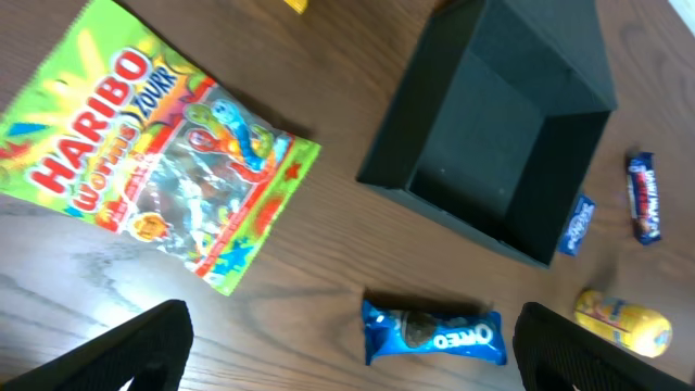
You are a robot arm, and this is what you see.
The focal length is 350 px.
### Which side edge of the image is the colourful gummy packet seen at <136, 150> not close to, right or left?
right

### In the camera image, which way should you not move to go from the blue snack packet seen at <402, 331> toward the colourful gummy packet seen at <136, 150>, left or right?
right

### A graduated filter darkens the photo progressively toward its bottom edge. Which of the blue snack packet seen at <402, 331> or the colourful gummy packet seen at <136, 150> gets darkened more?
the blue snack packet

